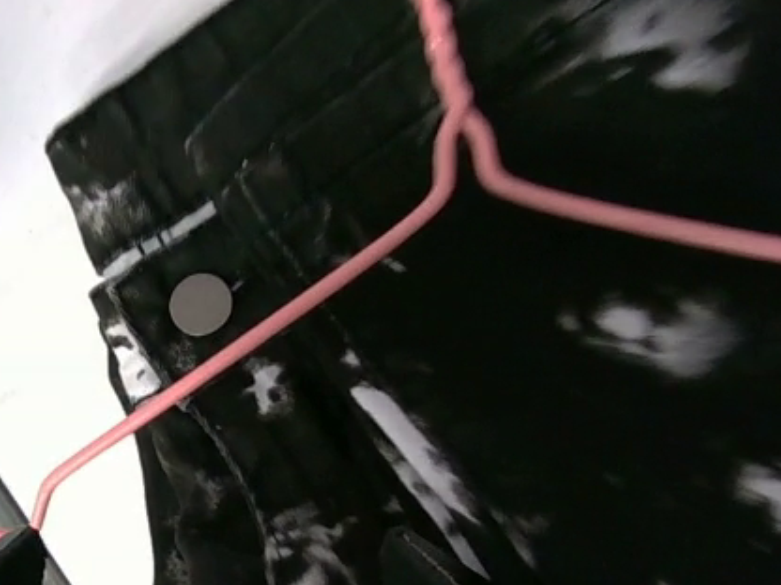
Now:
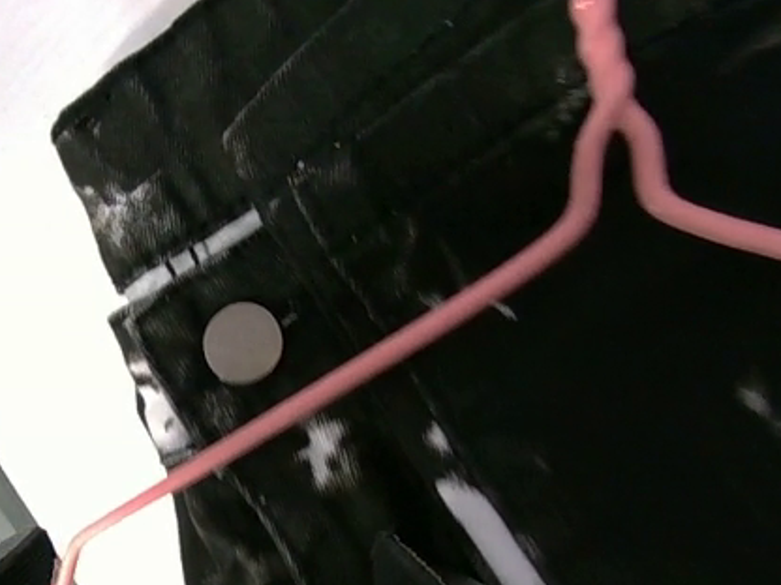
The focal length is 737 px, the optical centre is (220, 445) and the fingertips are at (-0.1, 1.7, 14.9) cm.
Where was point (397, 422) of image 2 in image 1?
[320, 351]
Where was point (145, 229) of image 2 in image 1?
[122, 219]
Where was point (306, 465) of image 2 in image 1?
[253, 398]
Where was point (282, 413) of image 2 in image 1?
[233, 355]
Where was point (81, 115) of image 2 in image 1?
[71, 130]
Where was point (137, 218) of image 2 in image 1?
[116, 210]
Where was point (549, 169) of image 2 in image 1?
[420, 163]
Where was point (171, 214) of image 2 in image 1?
[143, 207]
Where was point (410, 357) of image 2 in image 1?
[327, 298]
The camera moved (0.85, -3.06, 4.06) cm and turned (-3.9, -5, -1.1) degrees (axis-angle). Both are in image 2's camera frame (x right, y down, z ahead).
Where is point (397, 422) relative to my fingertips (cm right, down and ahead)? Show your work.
Same point in image 1: (320, 351)
Lens distortion: small
With the camera's turn undone = (320, 351) rotated by (3.9, 5, 1.1) degrees = (390, 300)
Shift in y = 300 - 422 = -122 px
Pixels from centre = 300 - 445 = -145 px
Depth = (focal length × move down - pixels from centre × move ahead) / shift = (737 × (-3.06) - (-145) × 4.06) / (-122) = (-2255.22 - (-588.7)) / (-122) = -1666.52 / (-122) = 13.7 cm
Right of the camera = (x - centre x) × depth / focal length = (397 - 220) × 13.7 / 737 = 3.3 cm
Down from the camera = (y - centre y) × depth / focal length = (422 - 445) × 13.7 / 737 = -0.4 cm
Offset = (right, down, depth) - fingertips = (3.3, -0.4, 13.7) - (-0.1, 1.7, 14.9) = (3.4, -2.1, -1.2) cm
Between the fingers? no
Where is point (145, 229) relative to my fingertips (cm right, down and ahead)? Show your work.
Same point in image 1: (122, 219)
Lens distortion: small
With the camera's turn undone = (122, 219) rotated by (3.9, 5, 1.1) degrees = (190, 164)
Shift in y = 164 - 229 = -65 px
Pixels from centre = 164 - 445 = -281 px
Depth = (focal length × move down - pixels from centre × move ahead) / shift = (737 × (-3.06) - (-281) × 4.06) / (-65) = (-2255.22 - (-1140.86)) / (-65) = -1114.36 / (-65) = 17.1 cm
Right of the camera = (x - centre x) × depth / focal length = (145 - 220) × 17.1 / 737 = -1.7 cm
Down from the camera = (y - centre y) × depth / focal length = (229 - 445) × 17.1 / 737 = -5.0 cm
Offset = (right, down, depth) - fingertips = (-1.7, -5.0, 17.1) - (-0.1, 1.7, 14.9) = (-1.6, -6.7, 2.2) cm
Between the fingers? no
